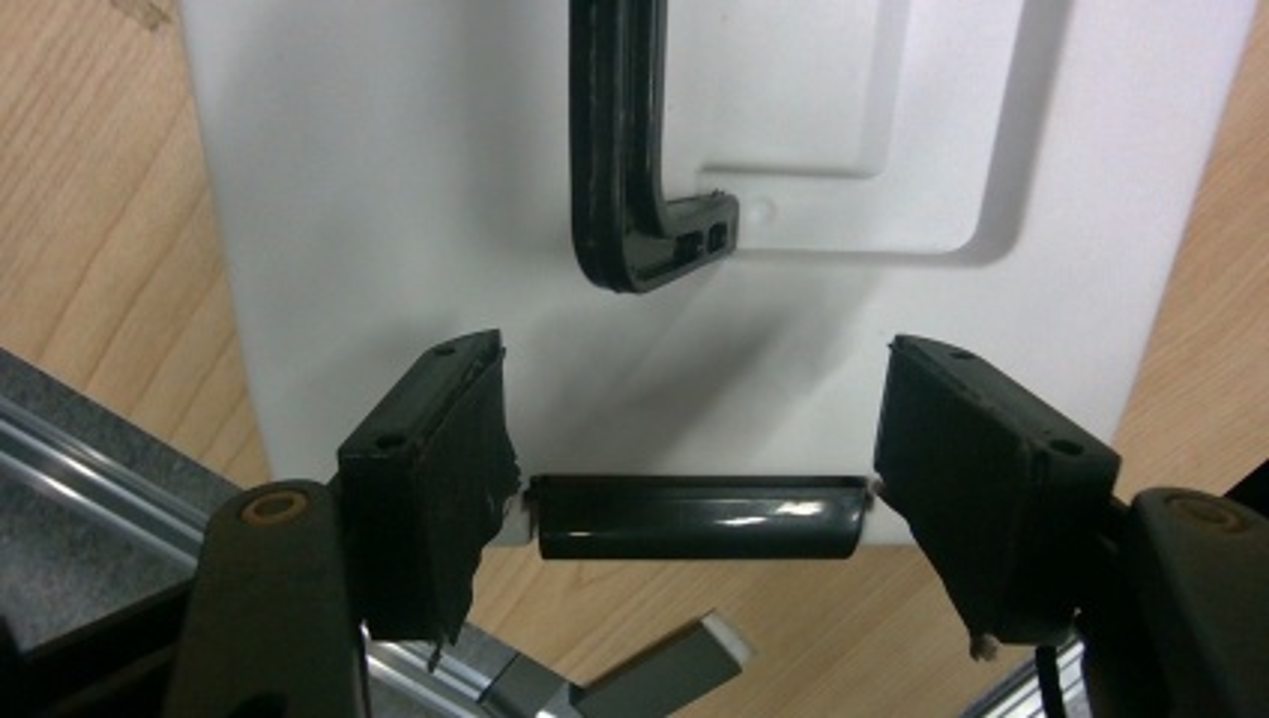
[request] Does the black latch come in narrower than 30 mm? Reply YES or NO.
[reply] YES
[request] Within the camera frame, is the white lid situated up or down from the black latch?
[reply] up
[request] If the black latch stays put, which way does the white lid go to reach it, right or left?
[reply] right
